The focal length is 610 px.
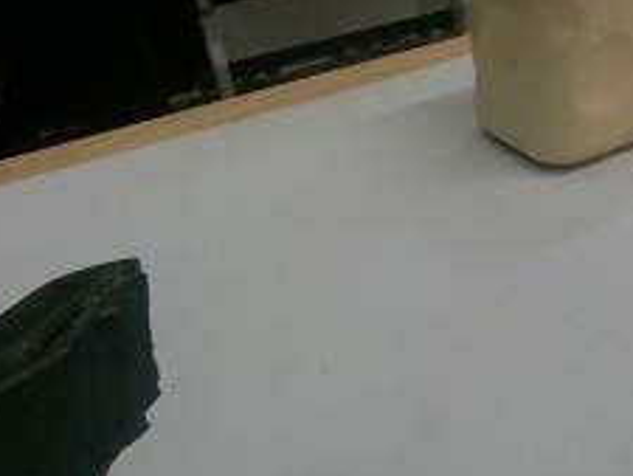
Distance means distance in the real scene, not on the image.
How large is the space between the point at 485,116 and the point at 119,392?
0.966ft

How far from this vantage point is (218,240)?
0.310 metres

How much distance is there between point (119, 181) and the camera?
38.3cm

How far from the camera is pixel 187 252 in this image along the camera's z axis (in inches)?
12.10

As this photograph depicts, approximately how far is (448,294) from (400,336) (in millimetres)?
30

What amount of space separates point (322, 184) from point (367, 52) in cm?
162.5

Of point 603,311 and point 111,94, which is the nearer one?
point 603,311

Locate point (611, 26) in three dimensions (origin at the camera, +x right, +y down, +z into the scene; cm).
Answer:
(13.3, -9.5, 26.4)

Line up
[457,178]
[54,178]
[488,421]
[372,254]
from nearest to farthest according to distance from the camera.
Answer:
[488,421] → [372,254] → [457,178] → [54,178]

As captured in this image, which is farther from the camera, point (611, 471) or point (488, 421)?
point (488, 421)

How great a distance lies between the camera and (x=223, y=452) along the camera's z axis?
20.4 centimetres

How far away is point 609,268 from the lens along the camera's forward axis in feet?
0.791

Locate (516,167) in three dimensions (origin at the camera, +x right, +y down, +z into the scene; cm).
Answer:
(10.7, -3.8, 31.9)

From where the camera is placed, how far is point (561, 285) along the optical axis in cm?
23.8

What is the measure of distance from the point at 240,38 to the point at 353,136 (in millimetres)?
1452

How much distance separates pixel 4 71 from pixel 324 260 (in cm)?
167.6

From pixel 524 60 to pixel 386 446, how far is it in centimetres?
19.4

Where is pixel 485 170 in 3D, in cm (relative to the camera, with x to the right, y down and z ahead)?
(9.1, -3.6, 32.2)

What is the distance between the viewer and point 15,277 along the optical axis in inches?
12.41

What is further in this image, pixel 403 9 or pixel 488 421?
pixel 403 9

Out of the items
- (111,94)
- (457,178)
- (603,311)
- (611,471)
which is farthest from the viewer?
(111,94)

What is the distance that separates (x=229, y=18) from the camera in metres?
1.692

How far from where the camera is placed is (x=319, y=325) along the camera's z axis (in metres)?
0.247
